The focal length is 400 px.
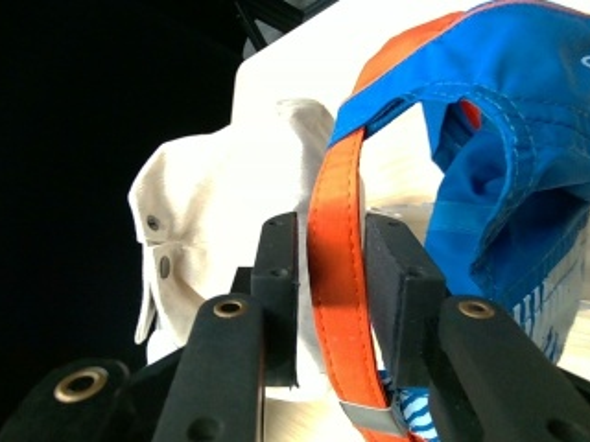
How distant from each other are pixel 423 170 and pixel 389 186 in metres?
0.040

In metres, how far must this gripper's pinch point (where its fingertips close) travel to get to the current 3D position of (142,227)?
0.143

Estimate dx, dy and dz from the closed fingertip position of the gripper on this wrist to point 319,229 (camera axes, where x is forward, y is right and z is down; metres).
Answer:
(0.001, -0.002, -0.004)

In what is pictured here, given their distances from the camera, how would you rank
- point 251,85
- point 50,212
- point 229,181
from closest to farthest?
point 229,181
point 251,85
point 50,212

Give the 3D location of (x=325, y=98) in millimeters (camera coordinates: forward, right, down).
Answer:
(505, 38, -155)

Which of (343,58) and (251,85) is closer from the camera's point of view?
(343,58)

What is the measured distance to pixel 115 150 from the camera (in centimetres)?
120.2

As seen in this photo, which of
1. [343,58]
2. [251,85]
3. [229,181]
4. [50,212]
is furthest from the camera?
[50,212]

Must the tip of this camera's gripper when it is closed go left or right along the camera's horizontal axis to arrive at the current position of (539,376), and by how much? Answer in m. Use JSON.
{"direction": "right", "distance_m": 0.024}

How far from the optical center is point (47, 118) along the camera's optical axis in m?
1.089

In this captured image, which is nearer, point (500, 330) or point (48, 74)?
point (500, 330)

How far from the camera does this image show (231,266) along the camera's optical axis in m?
0.234

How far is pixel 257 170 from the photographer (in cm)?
23.6

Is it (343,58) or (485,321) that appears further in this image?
(343,58)

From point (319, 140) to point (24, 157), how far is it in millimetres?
1099

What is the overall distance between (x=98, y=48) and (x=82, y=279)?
67.8 centimetres

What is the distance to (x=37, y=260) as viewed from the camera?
1.064 m

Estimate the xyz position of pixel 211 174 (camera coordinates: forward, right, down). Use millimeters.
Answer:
(238, -50, -28)

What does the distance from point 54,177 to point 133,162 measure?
0.222m

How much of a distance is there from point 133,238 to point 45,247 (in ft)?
0.770

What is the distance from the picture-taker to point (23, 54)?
105.6 centimetres

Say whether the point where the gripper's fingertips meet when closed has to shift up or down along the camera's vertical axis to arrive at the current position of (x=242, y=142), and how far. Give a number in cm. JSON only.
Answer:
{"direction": "up", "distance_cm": 5.3}

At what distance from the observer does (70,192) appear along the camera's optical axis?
3.676ft

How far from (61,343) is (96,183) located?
45.6 centimetres

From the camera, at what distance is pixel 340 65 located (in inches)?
19.27

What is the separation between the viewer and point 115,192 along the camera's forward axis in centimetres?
119.7

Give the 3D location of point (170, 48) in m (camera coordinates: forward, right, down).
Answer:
(1.331, -0.415, -0.575)
